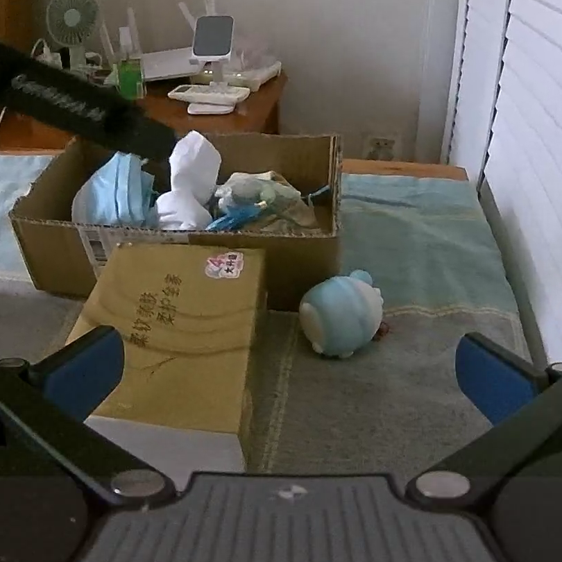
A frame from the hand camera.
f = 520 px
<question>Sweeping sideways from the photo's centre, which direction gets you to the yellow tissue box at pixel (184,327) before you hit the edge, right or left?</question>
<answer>Left</answer>
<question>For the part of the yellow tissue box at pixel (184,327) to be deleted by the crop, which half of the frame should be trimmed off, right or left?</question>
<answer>Left</answer>
